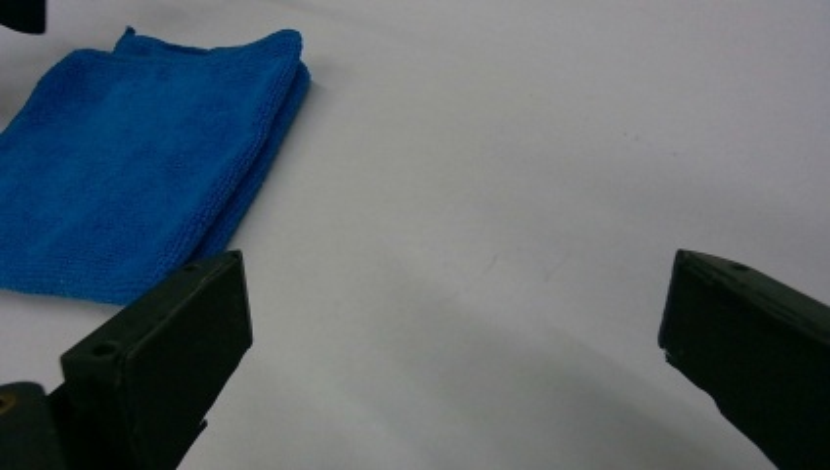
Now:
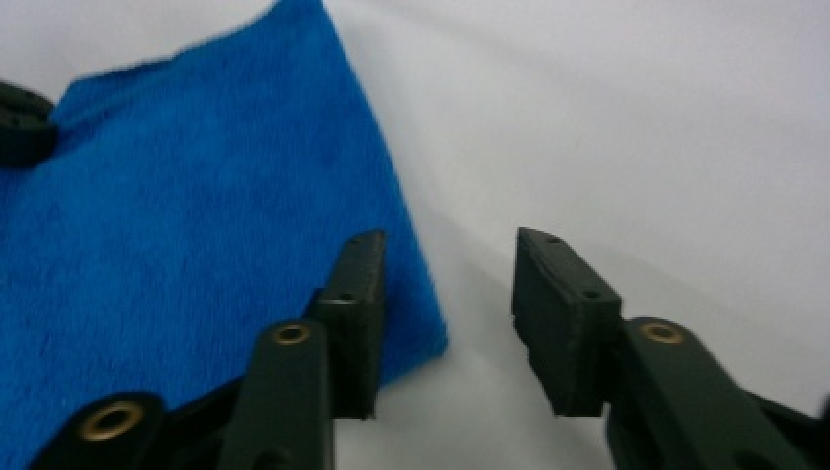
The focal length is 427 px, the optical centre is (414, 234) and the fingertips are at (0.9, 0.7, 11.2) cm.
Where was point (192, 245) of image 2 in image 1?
[122, 103]
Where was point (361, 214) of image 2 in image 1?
[221, 73]
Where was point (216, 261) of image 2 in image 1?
[141, 99]
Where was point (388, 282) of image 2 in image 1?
[216, 96]
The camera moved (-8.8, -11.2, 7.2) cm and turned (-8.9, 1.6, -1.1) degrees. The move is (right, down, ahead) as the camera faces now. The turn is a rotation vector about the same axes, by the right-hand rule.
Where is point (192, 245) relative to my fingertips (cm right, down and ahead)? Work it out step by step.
In image 1: (122, 103)
Lens distortion: small
Without the rotation = (122, 103) rotated by (8.9, -1.6, 1.1) degrees = (88, 16)
Disparity in y = 16 - 245 = -229 px
Pixels from centre = 16 - 234 = -218 px
Depth = (focal length * move down - pixels from centre * move ahead) / disparity = (427 * (-11.2) - (-218) * 7.2) / (-229) = (-4782.4 - (-1569.6)) / (-229) = -3212.8 / (-229) = 14.0 cm
Right of the camera = (x - centre x) * depth / focal length = (192 - 414) * 14.0 / 427 = -7.3 cm
Down from the camera = (y - centre y) * depth / focal length = (245 - 234) * 14.0 / 427 = 0.4 cm
From the fingertips = (right, down, depth) - fingertips = (-7.3, 0.4, 14.0) - (0.9, 0.7, 11.2) = (-8.2, -0.3, 2.8) cm
Between the fingers? no
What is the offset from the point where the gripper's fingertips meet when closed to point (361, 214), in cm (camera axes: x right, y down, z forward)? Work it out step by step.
In image 1: (221, 73)
Lens distortion: small
Without the rotation = (221, 73) rotated by (8.9, -1.6, 1.1) degrees = (195, -15)
Disparity in y = -15 - 214 = -229 px
Pixels from centre = -15 - 234 = -249 px
Depth = (focal length * move down - pixels from centre * move ahead) / disparity = (427 * (-11.2) - (-249) * 7.2) / (-229) = (-4782.4 - (-1792.8)) / (-229) = -2989.6 / (-229) = 13.1 cm
Right of the camera = (x - centre x) * depth / focal length = (361 - 414) * 13.1 / 427 = -1.6 cm
Down from the camera = (y - centre y) * depth / focal length = (214 - 234) * 13.1 / 427 = -0.6 cm
From the fingertips = (right, down, depth) - fingertips = (-1.6, -0.6, 13.1) - (0.9, 0.7, 11.2) = (-2.5, -1.3, 1.9) cm
Between the fingers? no
